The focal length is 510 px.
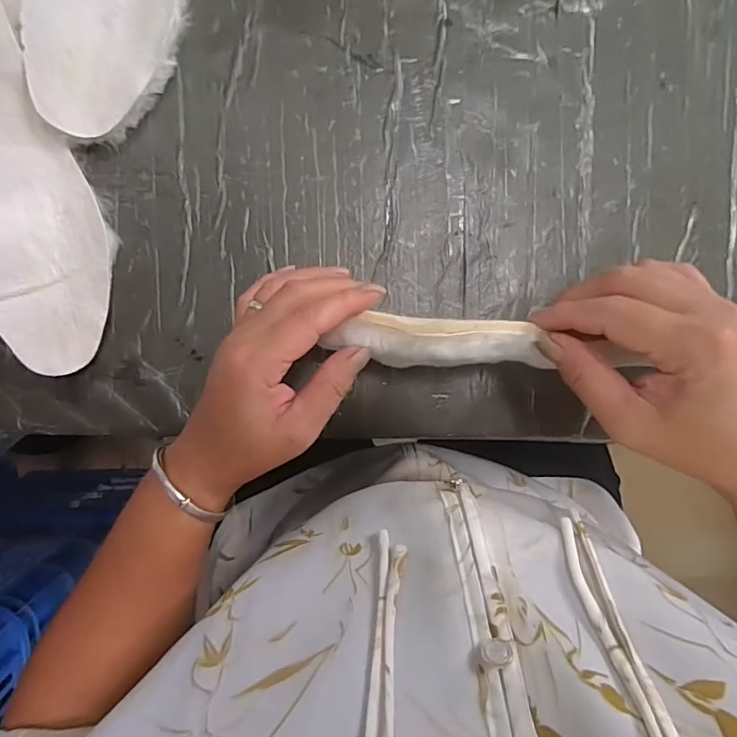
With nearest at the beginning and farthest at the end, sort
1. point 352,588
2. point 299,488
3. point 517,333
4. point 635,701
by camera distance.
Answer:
1. point 635,701
2. point 352,588
3. point 517,333
4. point 299,488

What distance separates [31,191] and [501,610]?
382 mm

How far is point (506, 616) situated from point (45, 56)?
0.43 m

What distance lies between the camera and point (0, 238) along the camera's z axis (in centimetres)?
32.3

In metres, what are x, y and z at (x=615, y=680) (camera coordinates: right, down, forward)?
(0.094, 0.121, 0.202)

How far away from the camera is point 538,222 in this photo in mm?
357

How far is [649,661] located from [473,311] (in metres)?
0.23

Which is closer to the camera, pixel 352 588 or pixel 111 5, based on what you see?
pixel 352 588

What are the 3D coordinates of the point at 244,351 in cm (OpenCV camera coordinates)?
(-6.5, -0.8, 25.4)

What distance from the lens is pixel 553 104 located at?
35.3 cm

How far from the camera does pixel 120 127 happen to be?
34.5 cm

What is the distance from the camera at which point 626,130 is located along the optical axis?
1.159 ft

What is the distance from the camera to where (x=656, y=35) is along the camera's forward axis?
1.139 ft

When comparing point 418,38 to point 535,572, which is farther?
point 418,38

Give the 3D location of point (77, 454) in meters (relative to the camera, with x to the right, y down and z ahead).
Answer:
(-0.683, 0.202, 1.121)

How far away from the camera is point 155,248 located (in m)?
0.36

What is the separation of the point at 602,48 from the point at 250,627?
16.02 inches

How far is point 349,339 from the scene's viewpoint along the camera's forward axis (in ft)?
0.91

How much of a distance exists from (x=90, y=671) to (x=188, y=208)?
301mm

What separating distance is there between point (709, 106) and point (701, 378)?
8.80 inches

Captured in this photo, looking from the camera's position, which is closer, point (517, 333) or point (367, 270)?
point (517, 333)

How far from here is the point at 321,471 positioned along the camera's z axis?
44.7cm

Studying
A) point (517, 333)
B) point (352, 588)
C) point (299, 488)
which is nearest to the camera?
point (352, 588)
